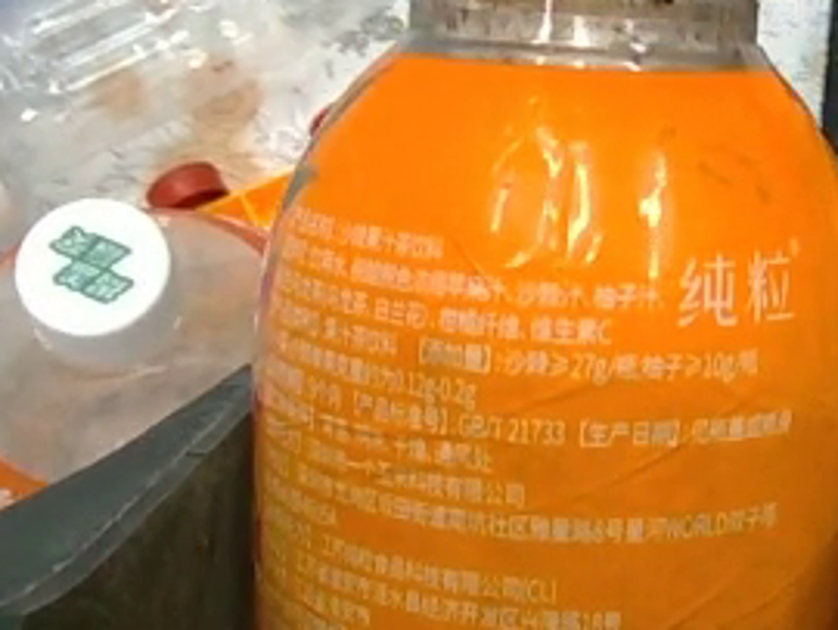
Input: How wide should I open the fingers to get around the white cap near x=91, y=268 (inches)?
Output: 1.1 inches
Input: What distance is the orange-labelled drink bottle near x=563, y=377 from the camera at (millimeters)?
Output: 95 millimeters
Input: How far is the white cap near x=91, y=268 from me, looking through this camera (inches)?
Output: 9.2 inches
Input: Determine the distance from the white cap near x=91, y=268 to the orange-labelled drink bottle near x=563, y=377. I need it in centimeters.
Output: 16.6 centimeters
